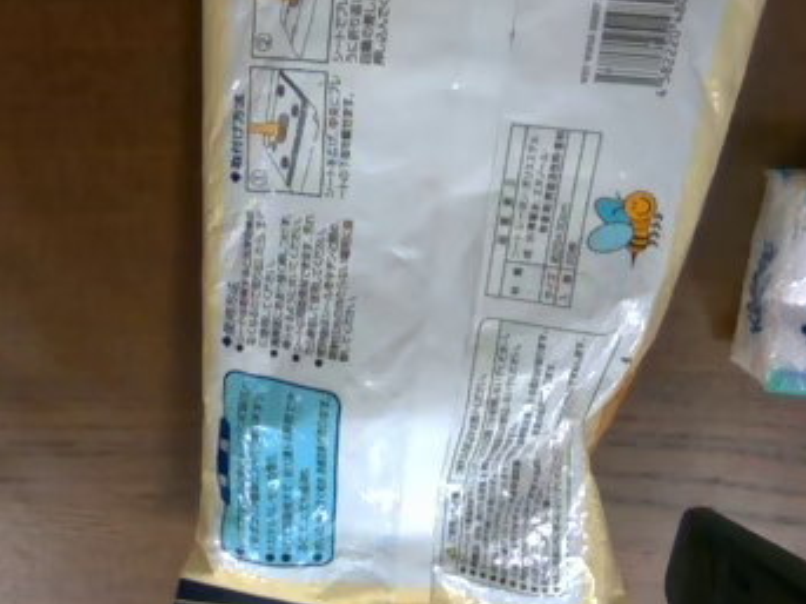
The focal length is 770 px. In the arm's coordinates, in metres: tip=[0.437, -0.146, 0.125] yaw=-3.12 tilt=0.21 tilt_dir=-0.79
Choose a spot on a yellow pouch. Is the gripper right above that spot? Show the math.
Yellow pouch: pixel (461, 266)
Spot straight below the gripper: (353, 302)
Offset right in the image ≈ 0.025 m
Offset up in the image ≈ 0.011 m
Image right, in the arm's axes = (cos(yaw), sin(yaw)) = (cos(-3.12), sin(-3.12)) = (-1.000, -0.022)
Image up, in the arm's axes = (-sin(yaw), cos(yaw)) = (0.022, -1.000)
Move = offset right × image right + offset up × image up = 0.025 × (-1.000, -0.022) + 0.011 × (0.022, -1.000) = (-0.025, -0.012) m
Target = tip + move = (0.437, -0.146) + (-0.025, -0.012) = (0.412, -0.158) m
Length of the move = √((-0.025)² + (-0.012)²) = 0.028 m
Lined up (within 0.02 m)? 0.028 ≥ 0.02, so no
